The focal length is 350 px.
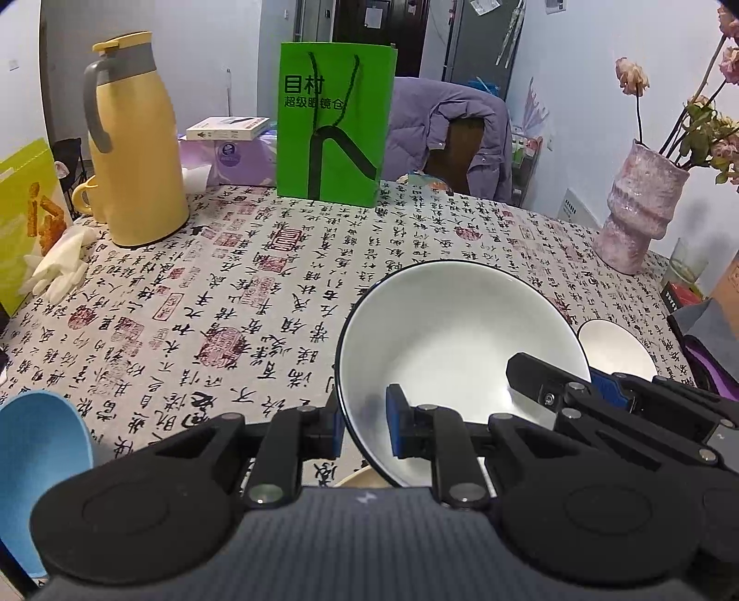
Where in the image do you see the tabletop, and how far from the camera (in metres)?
(259, 296), 0.378 metres

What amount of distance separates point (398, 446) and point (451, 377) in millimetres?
77

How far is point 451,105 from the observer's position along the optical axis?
1.00 meters

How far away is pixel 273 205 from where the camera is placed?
21.40 inches

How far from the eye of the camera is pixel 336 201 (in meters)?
0.56

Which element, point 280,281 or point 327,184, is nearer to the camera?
point 280,281

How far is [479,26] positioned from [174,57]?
2.53 metres

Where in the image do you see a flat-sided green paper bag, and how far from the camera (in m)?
(335, 123), 0.454 m

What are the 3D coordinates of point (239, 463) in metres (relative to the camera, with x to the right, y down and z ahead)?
(-0.035, 0.043, 0.083)

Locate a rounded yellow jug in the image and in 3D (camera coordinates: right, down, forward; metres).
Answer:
(134, 144), at (-0.302, -0.212, 0.335)

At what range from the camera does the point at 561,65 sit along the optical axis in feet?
4.47

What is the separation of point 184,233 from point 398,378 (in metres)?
0.44

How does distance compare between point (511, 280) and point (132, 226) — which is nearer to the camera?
point (511, 280)

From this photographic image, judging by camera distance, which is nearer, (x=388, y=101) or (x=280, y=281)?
(x=280, y=281)

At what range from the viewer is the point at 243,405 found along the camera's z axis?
276 mm

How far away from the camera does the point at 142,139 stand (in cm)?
34.0

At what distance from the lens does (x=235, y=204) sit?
0.52 meters

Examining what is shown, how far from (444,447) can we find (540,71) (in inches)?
98.68

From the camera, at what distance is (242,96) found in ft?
7.34

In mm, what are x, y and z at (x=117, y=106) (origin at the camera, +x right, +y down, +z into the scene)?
(-315, -253, 291)
